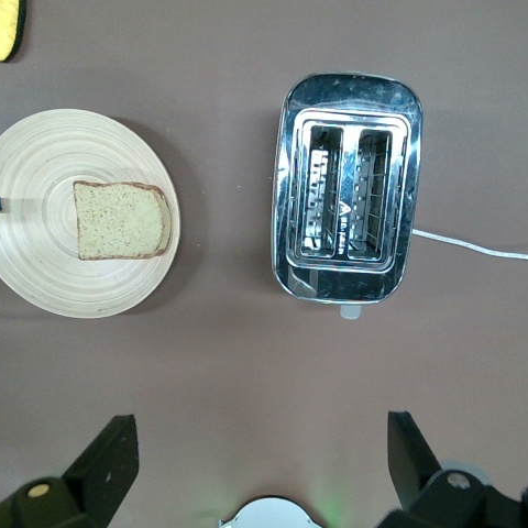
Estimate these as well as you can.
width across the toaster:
0.16 m
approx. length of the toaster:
0.25 m
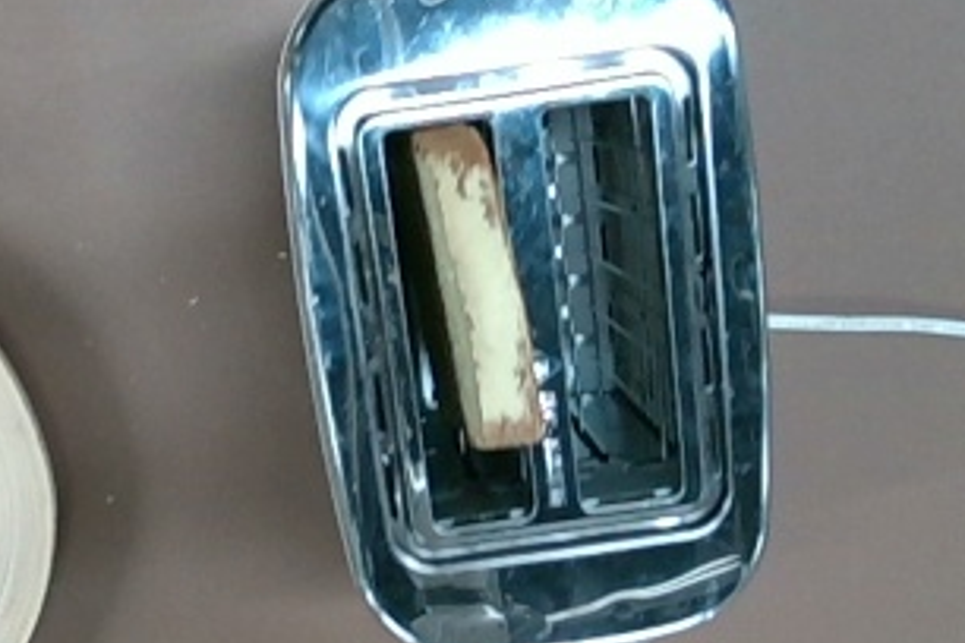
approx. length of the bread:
0.10 m
